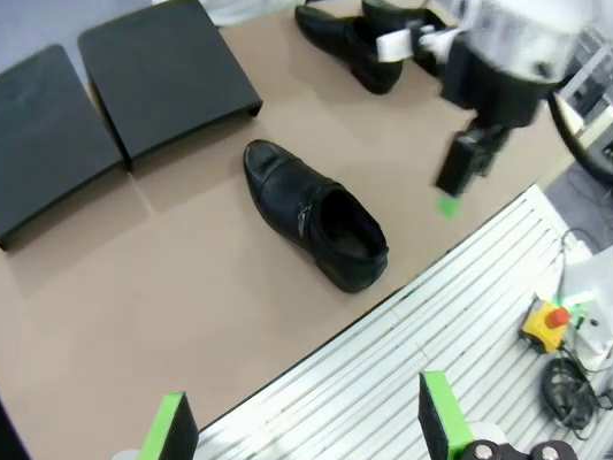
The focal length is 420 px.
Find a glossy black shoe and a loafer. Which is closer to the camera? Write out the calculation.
Glossy black shoe: at (306, 206), depth ≈ 52.4 cm
Loafer: at (385, 18), depth ≈ 75.2 cm
Depths: 52.4 < 75.2
Closer: glossy black shoe
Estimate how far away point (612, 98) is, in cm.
253.3
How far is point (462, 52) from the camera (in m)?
0.299
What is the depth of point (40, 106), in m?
0.481
